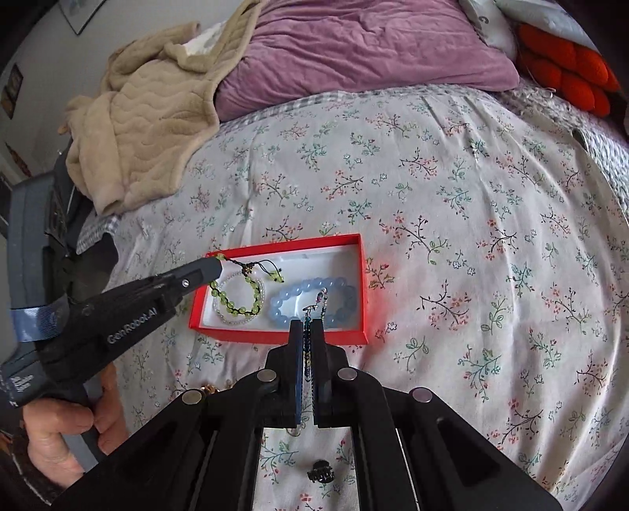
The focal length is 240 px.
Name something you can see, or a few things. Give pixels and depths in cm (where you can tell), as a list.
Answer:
- dark pendant (321,476)
- blue bead bracelet (315,297)
- purple pillow (354,51)
- beige blanket (149,118): 54.7 cm
- orange cushion (566,75)
- dark chair (64,171)

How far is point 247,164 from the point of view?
38.6 cm

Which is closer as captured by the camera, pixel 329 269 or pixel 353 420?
pixel 353 420

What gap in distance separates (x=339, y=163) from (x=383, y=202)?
0.098 meters

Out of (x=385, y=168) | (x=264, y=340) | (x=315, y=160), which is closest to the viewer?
(x=264, y=340)

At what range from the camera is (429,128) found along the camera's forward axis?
292mm

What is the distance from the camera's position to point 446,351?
186mm

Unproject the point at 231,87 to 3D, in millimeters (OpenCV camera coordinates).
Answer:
(-200, -470, 487)

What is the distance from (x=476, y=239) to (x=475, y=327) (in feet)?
0.330

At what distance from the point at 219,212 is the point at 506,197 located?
1.461 feet

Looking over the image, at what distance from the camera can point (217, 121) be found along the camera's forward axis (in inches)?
21.40

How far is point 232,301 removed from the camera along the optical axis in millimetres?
253

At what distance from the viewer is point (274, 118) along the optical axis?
433 mm

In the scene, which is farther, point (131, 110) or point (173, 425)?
point (131, 110)

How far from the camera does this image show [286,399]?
72mm

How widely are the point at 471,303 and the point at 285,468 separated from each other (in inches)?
9.67

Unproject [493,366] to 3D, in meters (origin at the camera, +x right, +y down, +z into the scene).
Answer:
(0.172, 0.094, 0.160)

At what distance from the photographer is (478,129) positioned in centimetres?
26.1
